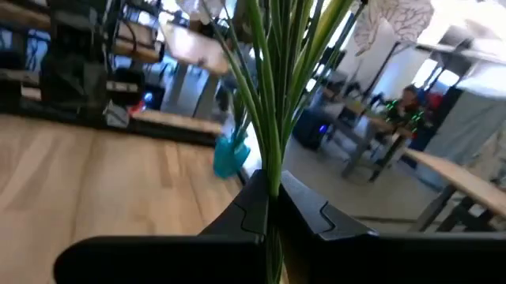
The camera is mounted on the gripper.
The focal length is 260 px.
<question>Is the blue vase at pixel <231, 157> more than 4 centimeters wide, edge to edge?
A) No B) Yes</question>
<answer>B)</answer>
